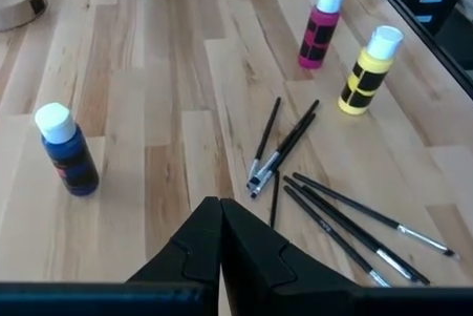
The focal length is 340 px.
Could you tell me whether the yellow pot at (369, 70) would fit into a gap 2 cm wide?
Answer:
nope
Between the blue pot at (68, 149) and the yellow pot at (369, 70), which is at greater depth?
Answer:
the yellow pot
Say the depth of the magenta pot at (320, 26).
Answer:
approximately 40.2 cm
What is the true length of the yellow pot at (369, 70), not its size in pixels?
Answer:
approximately 9.9 cm
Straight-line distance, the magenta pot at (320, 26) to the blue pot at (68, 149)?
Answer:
approximately 32.0 cm
